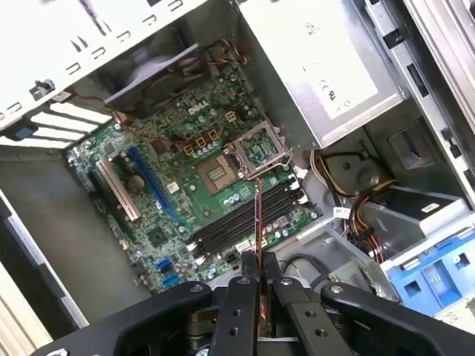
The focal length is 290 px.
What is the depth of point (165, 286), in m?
0.389
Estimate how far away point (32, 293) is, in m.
0.229
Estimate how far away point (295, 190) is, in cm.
37.0
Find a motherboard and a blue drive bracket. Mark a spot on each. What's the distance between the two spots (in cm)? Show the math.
Motherboard: at (168, 177), depth: about 37.9 cm
Blue drive bracket: at (427, 288), depth: about 22.9 cm
Gap in the image plane: about 25.5 cm
Depth gap = 37.9 - 22.9 = 15.0 cm
Straight-line distance = sqrt(gap in the image plane^2 + depth gap^2) = sqrt(25.5^2 + 15.0^2) = 29.6 cm
